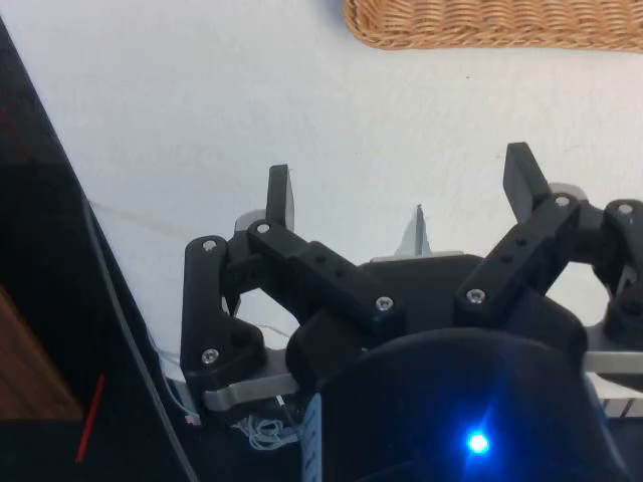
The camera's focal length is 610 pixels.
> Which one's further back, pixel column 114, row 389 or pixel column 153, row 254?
pixel column 114, row 389
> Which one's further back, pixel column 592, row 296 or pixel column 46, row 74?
pixel column 592, row 296
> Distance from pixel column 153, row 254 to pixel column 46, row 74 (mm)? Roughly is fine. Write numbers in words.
two hundred fifty-five millimetres
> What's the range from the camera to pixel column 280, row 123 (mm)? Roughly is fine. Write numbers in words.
six hundred twenty-three millimetres
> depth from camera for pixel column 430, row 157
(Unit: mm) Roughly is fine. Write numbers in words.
six hundred fifty-three millimetres
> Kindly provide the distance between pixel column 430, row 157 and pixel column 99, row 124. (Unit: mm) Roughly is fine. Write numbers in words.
three hundred forty-four millimetres
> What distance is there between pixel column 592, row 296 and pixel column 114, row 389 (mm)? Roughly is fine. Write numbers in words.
eight hundred thirty-two millimetres
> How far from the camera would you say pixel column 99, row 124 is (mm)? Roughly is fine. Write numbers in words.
six hundred twenty-seven millimetres
